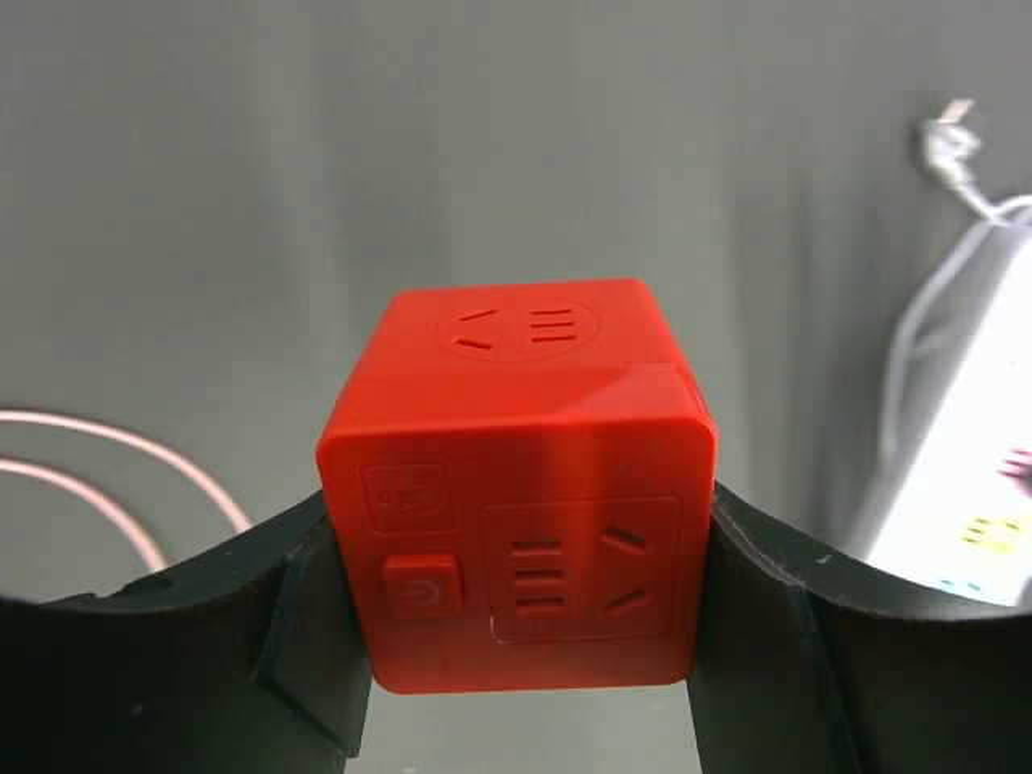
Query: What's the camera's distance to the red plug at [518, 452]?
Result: 87mm
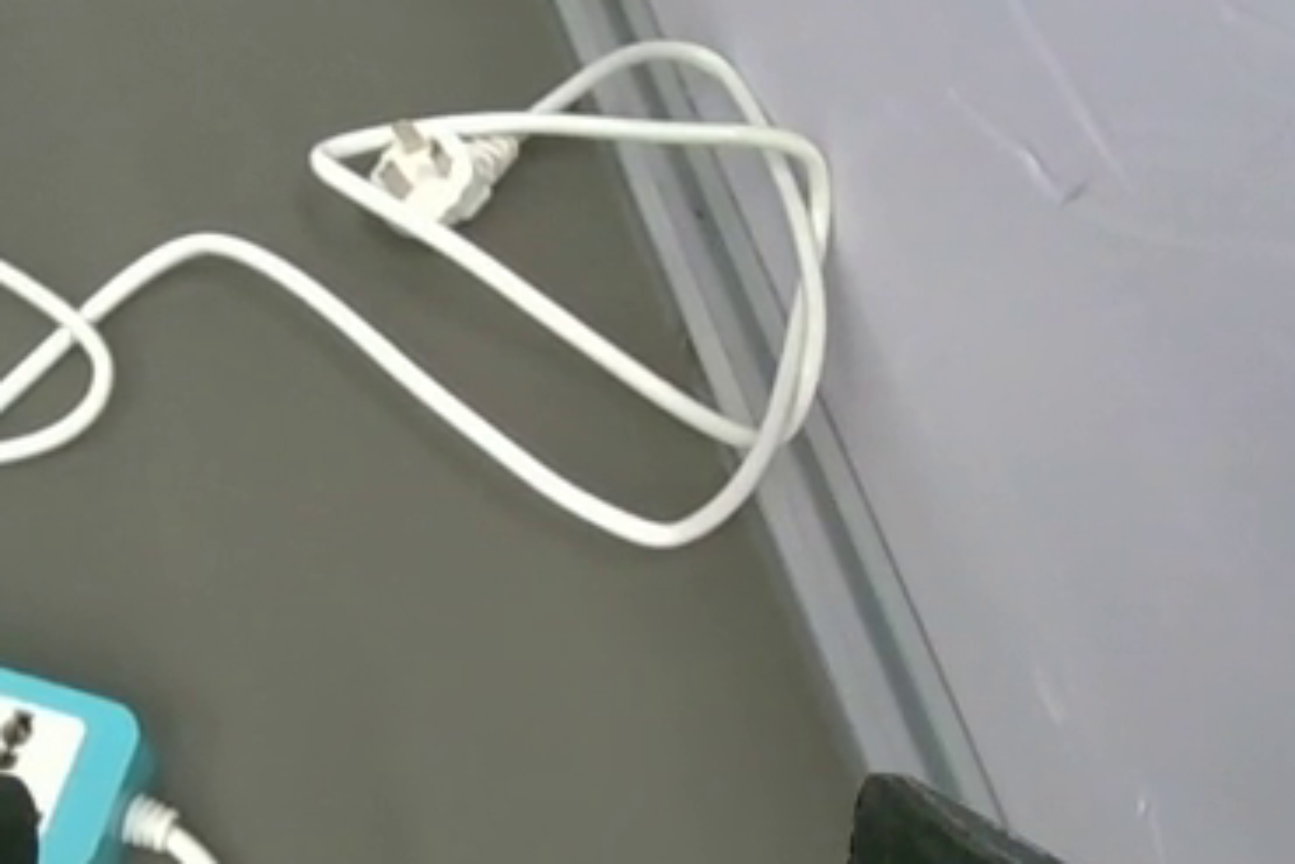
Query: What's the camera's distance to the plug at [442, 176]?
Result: 449mm
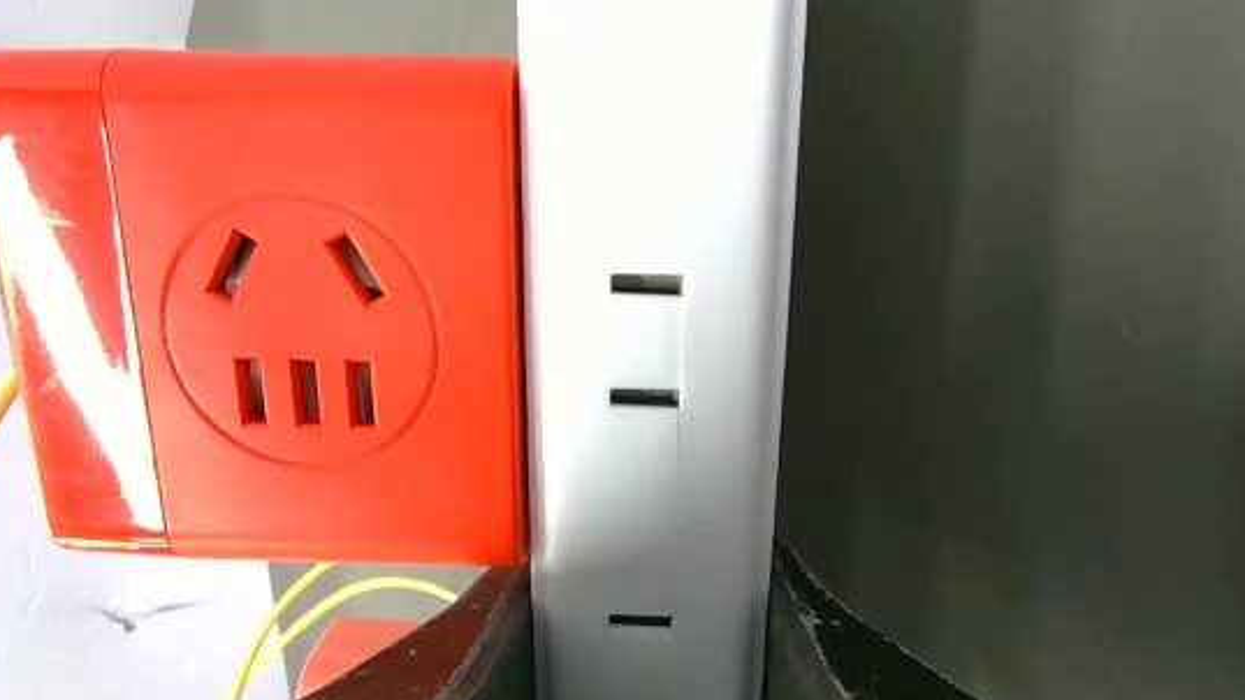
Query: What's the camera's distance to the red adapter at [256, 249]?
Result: 101mm
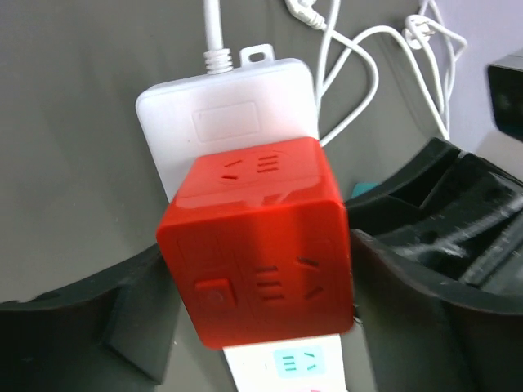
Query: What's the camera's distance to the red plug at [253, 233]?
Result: 93mm
